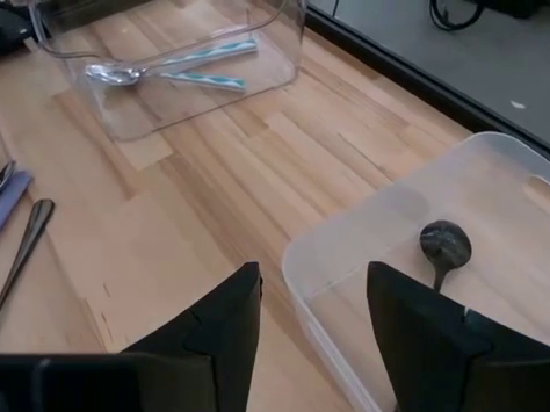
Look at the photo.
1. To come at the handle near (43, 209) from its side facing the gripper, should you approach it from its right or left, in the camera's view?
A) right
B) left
A) right
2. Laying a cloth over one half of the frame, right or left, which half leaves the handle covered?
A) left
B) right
A) left
